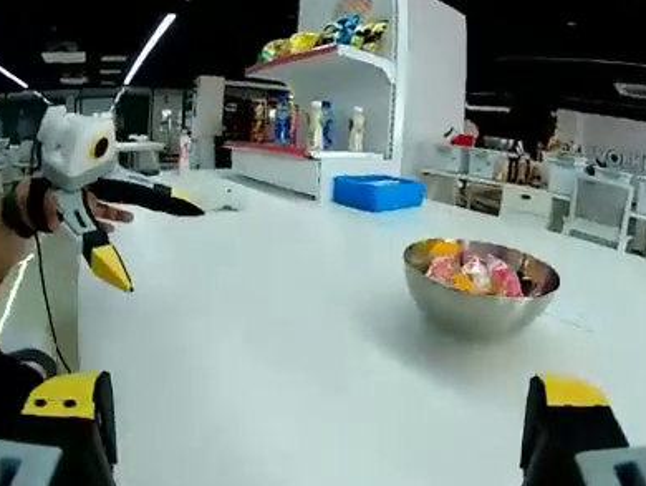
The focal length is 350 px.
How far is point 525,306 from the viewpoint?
0.313 m

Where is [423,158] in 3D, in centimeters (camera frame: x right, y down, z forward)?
(93.4, -76.9, 307.7)

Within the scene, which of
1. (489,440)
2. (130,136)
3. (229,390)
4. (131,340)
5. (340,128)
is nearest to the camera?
(489,440)

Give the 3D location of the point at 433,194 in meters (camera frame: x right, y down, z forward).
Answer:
(1.040, -0.439, 3.156)

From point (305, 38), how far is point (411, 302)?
1.211 m

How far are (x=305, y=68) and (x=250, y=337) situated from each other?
47.62 inches

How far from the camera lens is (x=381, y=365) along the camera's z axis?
1.124ft

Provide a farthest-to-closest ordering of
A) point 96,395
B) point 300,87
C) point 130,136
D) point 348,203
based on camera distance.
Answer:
1. point 130,136
2. point 300,87
3. point 348,203
4. point 96,395

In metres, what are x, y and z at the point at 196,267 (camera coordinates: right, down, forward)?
(-0.208, 0.043, 0.549)

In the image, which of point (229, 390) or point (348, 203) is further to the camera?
point (348, 203)

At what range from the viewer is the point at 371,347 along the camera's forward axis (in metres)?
0.376

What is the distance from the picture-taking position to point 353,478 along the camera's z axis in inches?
8.17

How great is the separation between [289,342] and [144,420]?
0.593 feet

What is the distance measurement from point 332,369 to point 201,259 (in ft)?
1.143

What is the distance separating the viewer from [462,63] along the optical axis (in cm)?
323.7

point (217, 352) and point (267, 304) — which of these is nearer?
point (217, 352)

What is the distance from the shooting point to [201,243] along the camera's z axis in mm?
673

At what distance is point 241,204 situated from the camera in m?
1.017

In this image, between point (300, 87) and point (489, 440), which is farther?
point (300, 87)

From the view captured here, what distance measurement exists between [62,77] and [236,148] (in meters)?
6.609

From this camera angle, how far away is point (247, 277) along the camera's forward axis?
1.744 ft

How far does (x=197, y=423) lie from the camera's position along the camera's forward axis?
24.3cm

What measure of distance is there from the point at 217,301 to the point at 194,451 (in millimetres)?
254
